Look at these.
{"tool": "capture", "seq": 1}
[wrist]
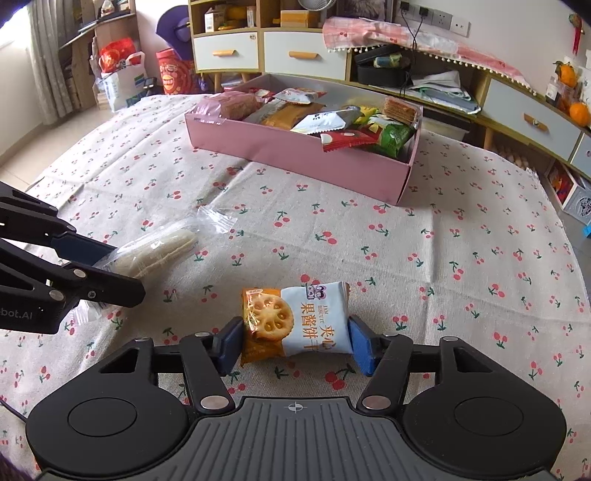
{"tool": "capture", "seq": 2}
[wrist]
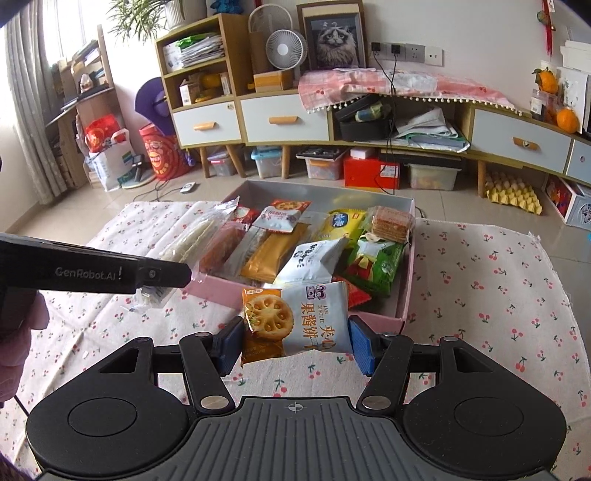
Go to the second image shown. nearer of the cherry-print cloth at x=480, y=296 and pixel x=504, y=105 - The cherry-print cloth at x=480, y=296.
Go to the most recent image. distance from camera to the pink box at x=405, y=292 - 0.239 m.
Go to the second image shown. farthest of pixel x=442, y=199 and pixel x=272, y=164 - Pixel x=272, y=164.
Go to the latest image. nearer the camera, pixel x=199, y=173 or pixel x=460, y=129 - Pixel x=460, y=129.
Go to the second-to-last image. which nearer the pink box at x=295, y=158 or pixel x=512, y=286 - Pixel x=512, y=286.
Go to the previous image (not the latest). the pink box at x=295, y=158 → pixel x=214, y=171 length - 0.084 m.
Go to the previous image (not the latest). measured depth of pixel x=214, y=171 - 0.264 m.
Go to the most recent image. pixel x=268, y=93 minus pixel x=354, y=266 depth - 0.682 m.
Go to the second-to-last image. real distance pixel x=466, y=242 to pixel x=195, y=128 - 0.308 m.
